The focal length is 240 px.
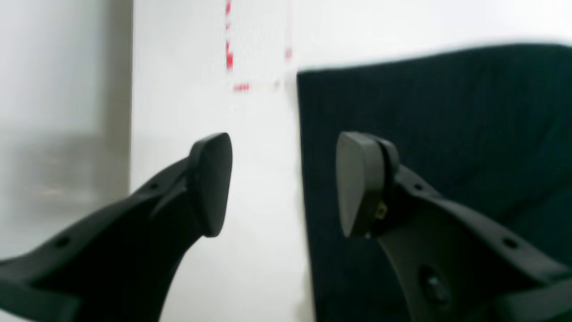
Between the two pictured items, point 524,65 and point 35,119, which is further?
point 35,119

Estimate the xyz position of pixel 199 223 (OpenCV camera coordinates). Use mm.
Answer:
(-33, 22, 89)

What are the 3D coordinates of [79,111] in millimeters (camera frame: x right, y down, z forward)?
(-377, -93, 429)

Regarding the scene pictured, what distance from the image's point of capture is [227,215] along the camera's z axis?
294 mm

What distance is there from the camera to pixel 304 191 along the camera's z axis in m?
0.269

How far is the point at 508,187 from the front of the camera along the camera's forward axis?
22.0 centimetres

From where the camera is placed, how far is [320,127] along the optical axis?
0.267 meters

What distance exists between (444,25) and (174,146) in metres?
0.335

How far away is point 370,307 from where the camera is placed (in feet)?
0.810

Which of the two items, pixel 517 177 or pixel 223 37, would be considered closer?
pixel 517 177

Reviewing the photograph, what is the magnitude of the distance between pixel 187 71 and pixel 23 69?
0.922ft

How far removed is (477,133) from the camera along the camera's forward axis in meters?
0.228

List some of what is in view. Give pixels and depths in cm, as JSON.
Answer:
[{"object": "t-shirt", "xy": [429, 117], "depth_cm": 23.9}]

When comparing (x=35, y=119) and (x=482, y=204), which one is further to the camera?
(x=35, y=119)

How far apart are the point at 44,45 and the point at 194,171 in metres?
0.508

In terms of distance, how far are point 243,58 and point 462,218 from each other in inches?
11.46

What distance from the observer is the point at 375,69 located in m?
0.253

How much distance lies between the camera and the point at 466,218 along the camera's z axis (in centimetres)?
6.1
